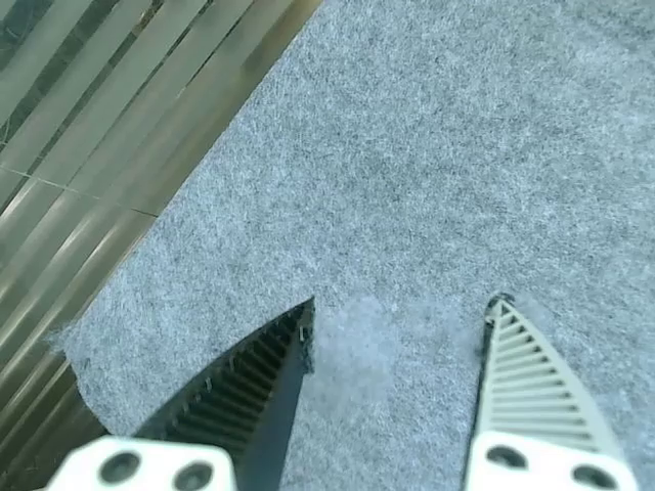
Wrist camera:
(1) The point at x=381, y=440 is how far from the camera?
Solution: about 7.6 in
(2) What's the depth of the point at x=186, y=427 in this frame?
Solution: about 3.4 in
(3) If I'm looking through this camera, how far away is the point at x=267, y=126?
Solution: about 9.4 in
(4) is the point at x=173, y=346 further away than 4 in from cam
Reply YES or NO.
Solution: YES
(5) So how far away from us is the point at x=194, y=360 in this picture?
Solution: about 9.3 in
(6) Estimate how far the point at x=381, y=440 lies from the point at x=267, y=126 in the physical scene.
Solution: about 6.3 in
(7) Please compute the straight-line distance between the point at x=186, y=427 and the point at x=194, y=360.
Solution: about 6.3 in
